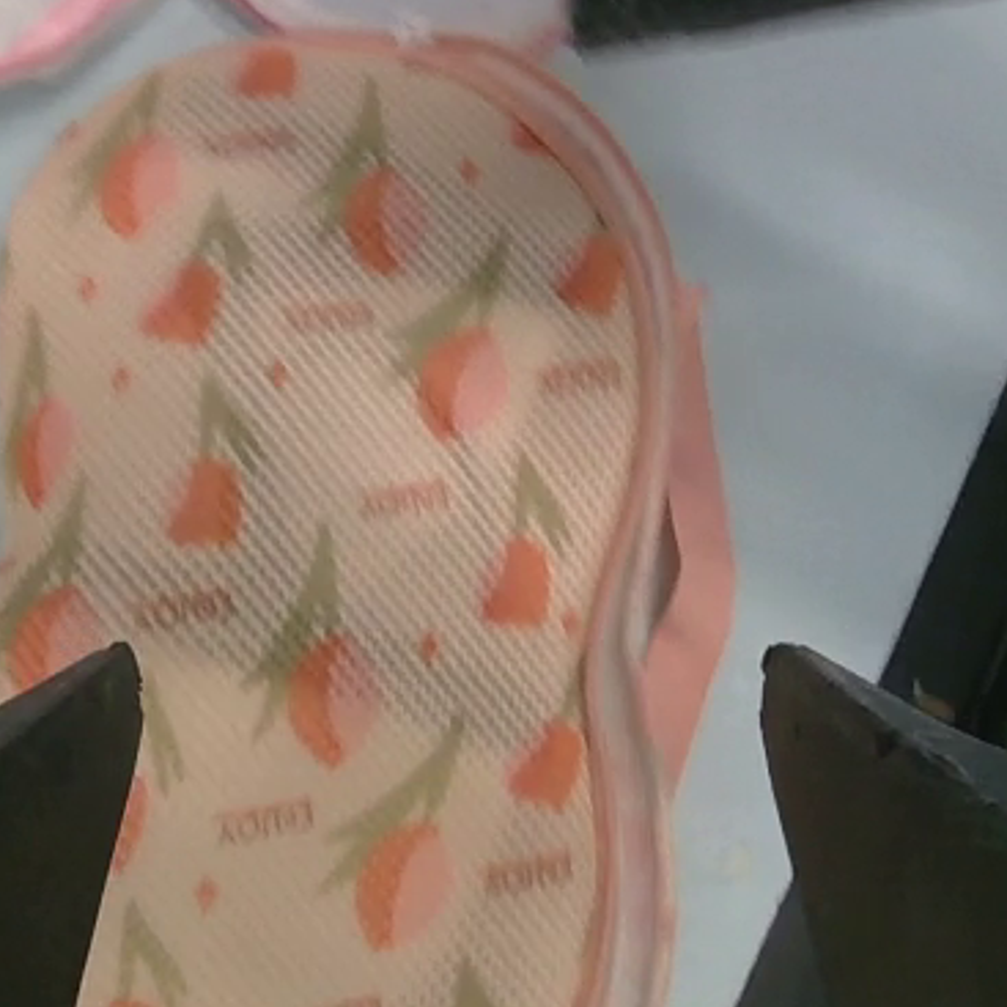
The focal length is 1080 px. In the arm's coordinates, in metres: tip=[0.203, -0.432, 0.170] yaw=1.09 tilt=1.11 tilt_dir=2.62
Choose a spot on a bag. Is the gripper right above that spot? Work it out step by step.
Bag: at (355, 423)
Where the gripper would land: (415, 732)
Offset right in the picture: about -0.017 m
Offset up in the picture: about 0.079 m
Picture right, in the arm's axes = (cos(yaw), sin(yaw)) = (cos(1.09), sin(1.09)) = (0.462, 0.887)
Picture up, in the arm's axes = (-sin(yaw), cos(yaw)) = (-0.887, 0.462)
Move = offset right * picture right + offset up * picture up = -0.017 * (0.462, 0.887) + 0.079 * (-0.887, 0.462) = (-0.078, 0.021) m
Goal = tip + move = (0.203, -0.432) + (-0.078, 0.021) = (0.125, -0.411) m
Distance to move = sqrt((-0.078)^2 + 0.021^2) = 0.081 m
Lined up (within 0.02 m)? 0.081 >= 0.02, so no
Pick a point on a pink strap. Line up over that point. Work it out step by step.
Pink strap: at (684, 651)
Where the gripper would land: (415, 732)
Offset right in the picture: about 0.077 m
Offset up in the picture: about 0.025 m
Picture right, in the arm's axes = (cos(yaw), sin(yaw)) = (cos(1.09), sin(1.09)) = (0.462, 0.887)
Picture up, in the arm's axes = (-sin(yaw), cos(yaw)) = (-0.887, 0.462)
Move = offset right * picture right + offset up * picture up = 0.077 * (0.462, 0.887) + 0.025 * (-0.887, 0.462) = (0.013, 0.080) m
Goal = tip + move = (0.203, -0.432) + (0.013, 0.080) = (0.216, -0.352) m
Distance to move = sqrt(0.013^2 + 0.080^2) = 0.081 m
Already lined up (within 0.02 m)? 0.081 >= 0.02, so no
